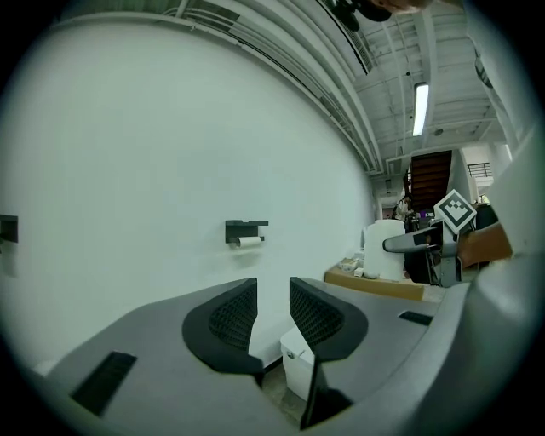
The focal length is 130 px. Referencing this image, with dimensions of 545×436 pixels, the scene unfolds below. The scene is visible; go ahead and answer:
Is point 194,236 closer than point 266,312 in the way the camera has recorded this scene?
Yes

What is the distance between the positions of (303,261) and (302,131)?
110.2 cm

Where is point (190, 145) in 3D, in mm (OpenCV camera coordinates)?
(-351, -301, 445)

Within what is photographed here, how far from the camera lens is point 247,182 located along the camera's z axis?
2.046ft

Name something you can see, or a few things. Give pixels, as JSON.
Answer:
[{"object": "wall", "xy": [128, 170]}]

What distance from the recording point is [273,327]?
2.292 feet

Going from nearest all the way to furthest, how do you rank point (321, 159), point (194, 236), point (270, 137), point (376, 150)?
point (194, 236) < point (270, 137) < point (321, 159) < point (376, 150)

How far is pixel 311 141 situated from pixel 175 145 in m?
1.095

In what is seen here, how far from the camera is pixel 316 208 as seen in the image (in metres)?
1.052

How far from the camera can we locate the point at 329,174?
128.4 centimetres

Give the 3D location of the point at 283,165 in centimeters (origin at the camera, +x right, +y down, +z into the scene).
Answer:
(6.2, -33.4, 80.8)

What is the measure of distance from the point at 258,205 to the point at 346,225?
138.4cm

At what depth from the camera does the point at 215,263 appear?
1.660 feet

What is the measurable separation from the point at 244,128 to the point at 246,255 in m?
0.689

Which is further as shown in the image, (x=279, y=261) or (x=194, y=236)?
(x=279, y=261)

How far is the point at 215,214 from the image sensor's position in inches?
20.33

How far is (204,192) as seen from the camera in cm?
48.7

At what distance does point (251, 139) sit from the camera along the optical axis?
2.144 ft
